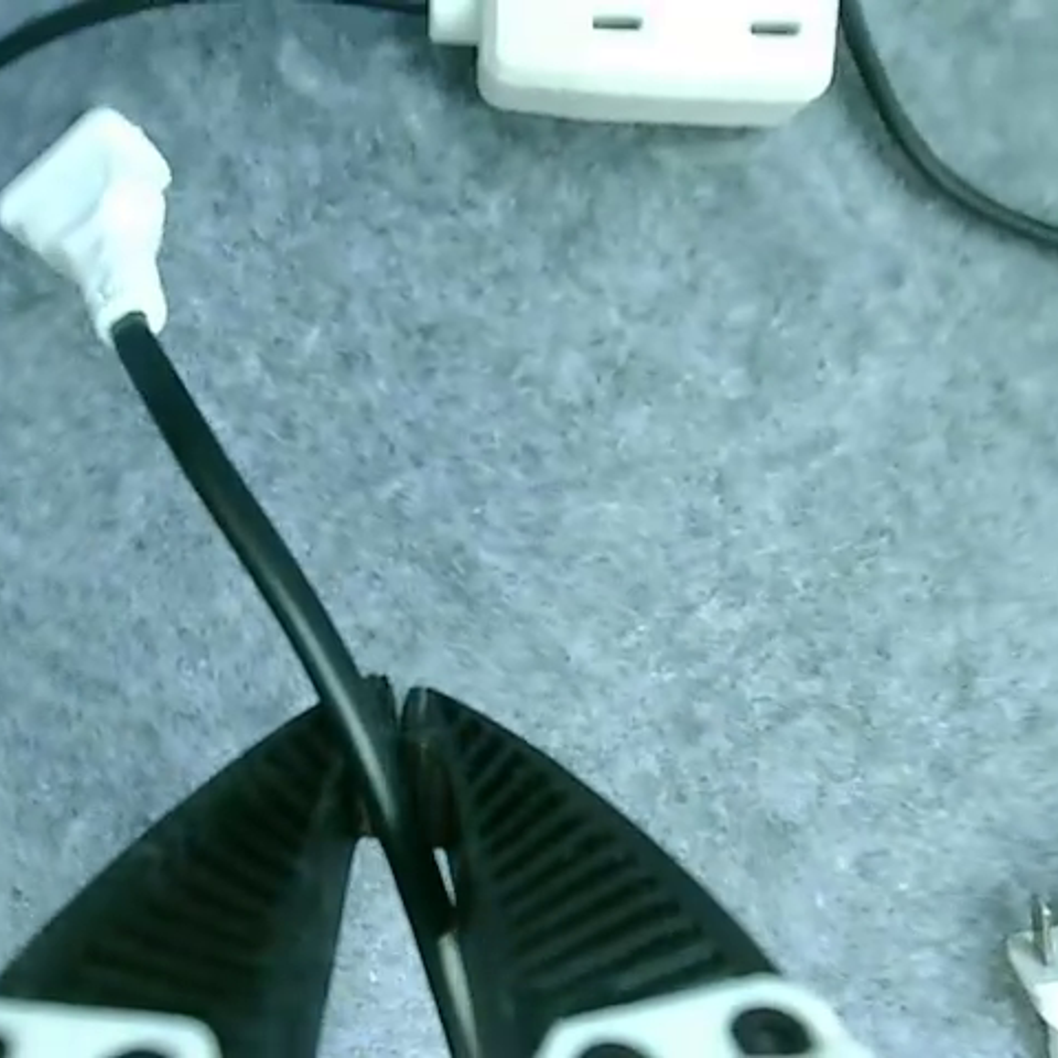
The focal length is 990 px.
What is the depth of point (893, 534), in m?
0.18
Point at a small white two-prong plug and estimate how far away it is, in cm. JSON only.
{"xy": [87, 210], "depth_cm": 13.4}
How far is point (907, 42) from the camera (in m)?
0.16
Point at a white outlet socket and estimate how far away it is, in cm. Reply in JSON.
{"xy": [655, 45], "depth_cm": 13.7}
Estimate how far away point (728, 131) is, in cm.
16.0
